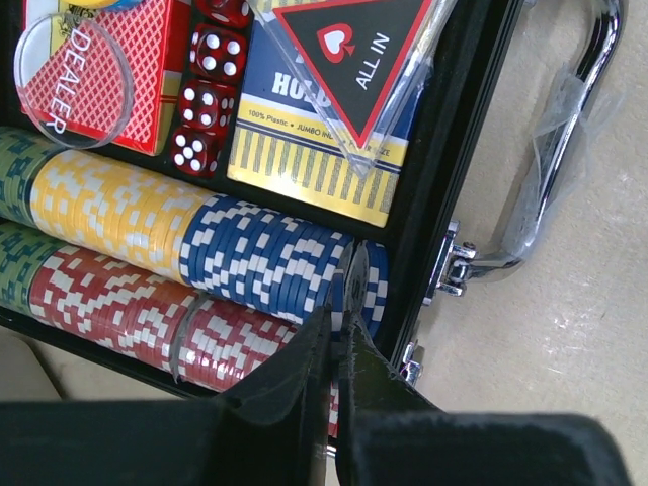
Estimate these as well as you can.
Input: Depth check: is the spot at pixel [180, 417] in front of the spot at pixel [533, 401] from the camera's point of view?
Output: yes
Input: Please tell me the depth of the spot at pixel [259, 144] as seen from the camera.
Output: roughly 0.166 metres
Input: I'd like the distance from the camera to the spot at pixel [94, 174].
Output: roughly 0.178 metres
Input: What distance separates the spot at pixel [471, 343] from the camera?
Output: roughly 0.190 metres
